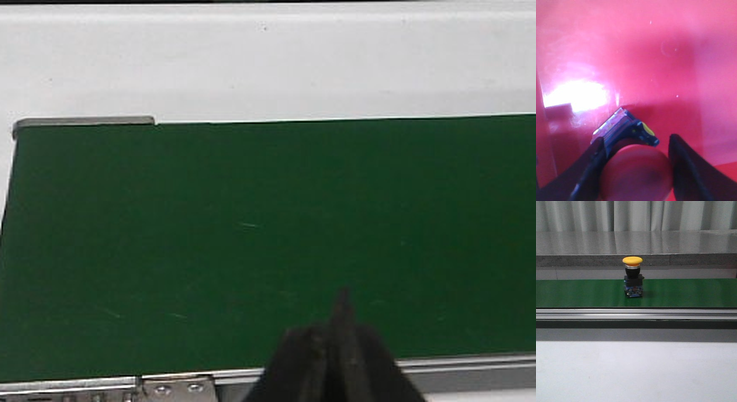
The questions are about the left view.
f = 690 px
[request] How far does the camera sit from the spot at (497, 109)? In cm, please.
[reply] 50.1cm
[request] What is the depth value of the spot at (204, 225)? In cm, please.
[reply] 37.9cm
[request] Which of these is closer to the viewer: the spot at (9, 363) or the spot at (393, 22)?
[reply] The spot at (9, 363)
[request] Estimate the camera's range to the spot at (69, 377). In cm, please.
[reply] 33.7cm
[request] What's the spatial distance between the spot at (204, 225) and the spot at (497, 109)? In cm, please.
[reply] 25.1cm
[request] What's the camera depth reading for the spot at (528, 323)? In cm, please.
[reply] 34.5cm
[request] What's the camera's distance to the spot at (64, 373)? In cm, please.
[reply] 33.8cm
